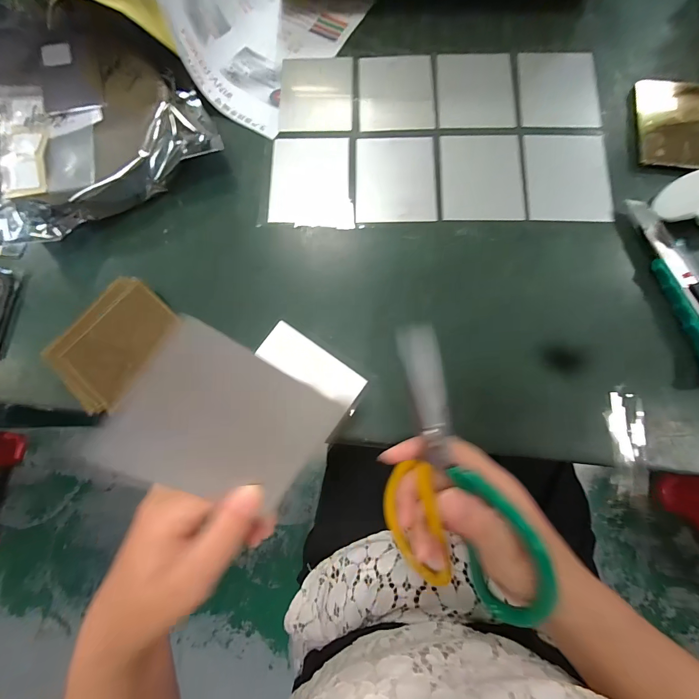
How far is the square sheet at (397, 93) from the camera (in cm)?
35.9
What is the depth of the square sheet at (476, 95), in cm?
35.3
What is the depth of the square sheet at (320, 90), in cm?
36.2
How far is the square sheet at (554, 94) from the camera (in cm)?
34.6
